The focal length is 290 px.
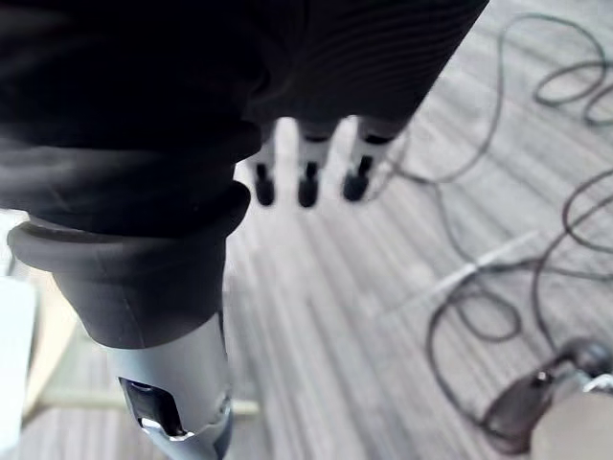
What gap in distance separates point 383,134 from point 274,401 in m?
0.746

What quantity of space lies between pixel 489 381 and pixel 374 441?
23.4cm

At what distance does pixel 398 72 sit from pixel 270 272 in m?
0.821

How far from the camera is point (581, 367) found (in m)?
0.392

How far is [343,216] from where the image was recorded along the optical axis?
2.533 ft

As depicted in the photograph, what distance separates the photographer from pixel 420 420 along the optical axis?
1.638 feet

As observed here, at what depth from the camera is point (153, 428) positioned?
102 millimetres

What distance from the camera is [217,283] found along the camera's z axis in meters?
0.076

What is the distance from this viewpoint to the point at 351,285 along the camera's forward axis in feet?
2.242

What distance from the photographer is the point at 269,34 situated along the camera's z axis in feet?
0.175

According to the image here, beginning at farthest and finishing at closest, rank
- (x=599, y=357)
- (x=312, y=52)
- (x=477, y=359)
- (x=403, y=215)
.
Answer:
(x=403, y=215), (x=477, y=359), (x=599, y=357), (x=312, y=52)

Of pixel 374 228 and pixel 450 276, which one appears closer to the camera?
pixel 450 276

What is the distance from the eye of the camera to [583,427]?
0.370 metres

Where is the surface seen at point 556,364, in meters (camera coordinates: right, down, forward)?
(0.372, 0.177, 0.411)

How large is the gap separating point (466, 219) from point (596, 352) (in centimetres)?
27.3

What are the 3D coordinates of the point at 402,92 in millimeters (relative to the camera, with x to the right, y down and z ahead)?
(32, -45, 88)

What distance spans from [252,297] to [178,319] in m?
0.849

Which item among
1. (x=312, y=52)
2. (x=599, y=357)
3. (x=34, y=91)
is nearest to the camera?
(x=34, y=91)

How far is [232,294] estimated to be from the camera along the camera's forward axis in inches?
38.08

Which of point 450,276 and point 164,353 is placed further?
point 450,276

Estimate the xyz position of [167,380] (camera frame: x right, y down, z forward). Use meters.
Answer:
(-0.034, 0.036, 0.075)

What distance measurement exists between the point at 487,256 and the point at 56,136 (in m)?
0.607

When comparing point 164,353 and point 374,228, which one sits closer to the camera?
point 164,353
